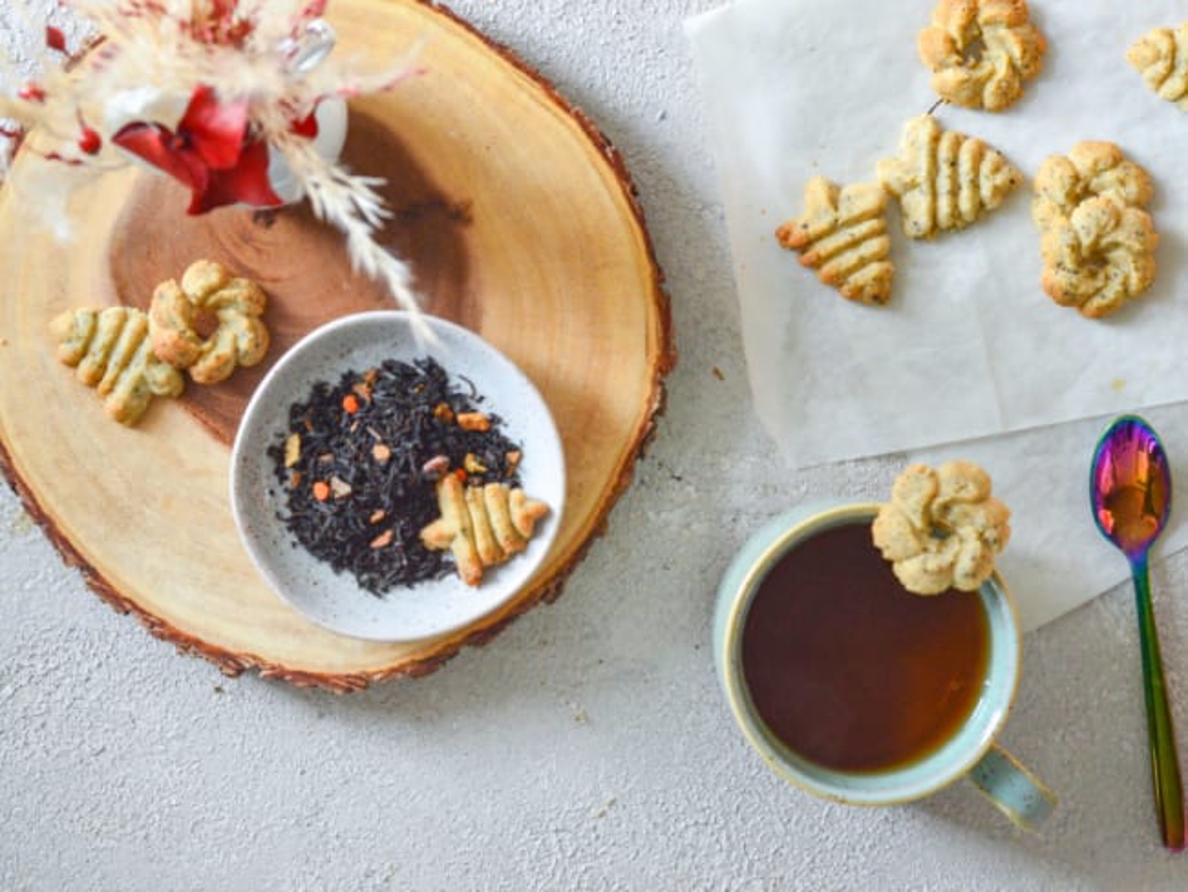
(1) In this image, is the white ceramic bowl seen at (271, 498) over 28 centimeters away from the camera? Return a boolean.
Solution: true
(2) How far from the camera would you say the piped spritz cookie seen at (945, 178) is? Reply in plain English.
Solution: It's roughly 59.3 centimeters from the lens.
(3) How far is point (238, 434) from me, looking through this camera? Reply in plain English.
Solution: About 55.6 centimeters from the camera.
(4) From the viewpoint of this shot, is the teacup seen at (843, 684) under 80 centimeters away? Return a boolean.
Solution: true
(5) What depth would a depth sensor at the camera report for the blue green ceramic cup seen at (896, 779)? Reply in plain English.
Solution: I'd say 56.5 centimeters.
